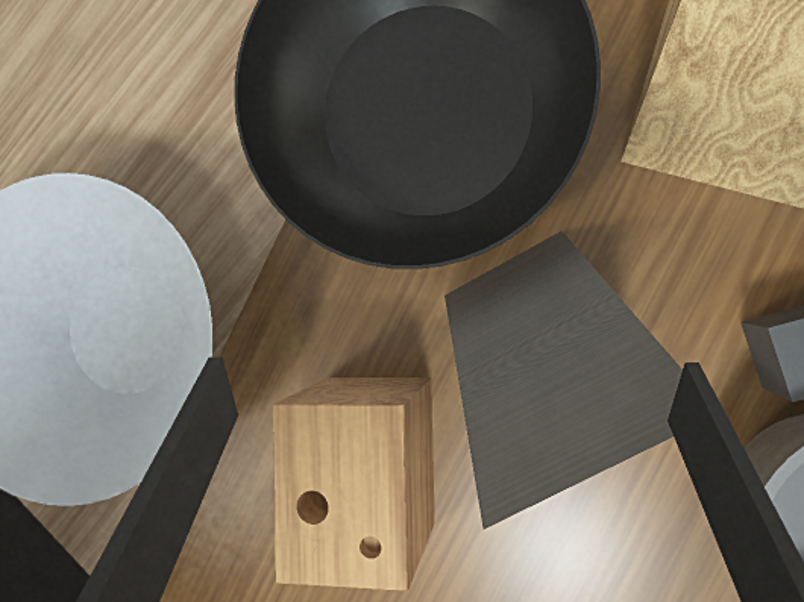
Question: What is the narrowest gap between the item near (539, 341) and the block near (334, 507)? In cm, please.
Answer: 3

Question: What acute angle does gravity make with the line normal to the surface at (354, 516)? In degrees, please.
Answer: 0

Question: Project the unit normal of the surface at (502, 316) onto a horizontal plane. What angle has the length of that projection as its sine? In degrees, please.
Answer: 65

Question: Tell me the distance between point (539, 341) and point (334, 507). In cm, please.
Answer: 11

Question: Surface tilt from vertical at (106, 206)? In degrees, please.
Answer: 43

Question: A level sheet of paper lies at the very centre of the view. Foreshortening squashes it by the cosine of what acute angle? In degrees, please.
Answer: 13

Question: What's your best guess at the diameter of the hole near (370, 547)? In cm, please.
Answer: 1

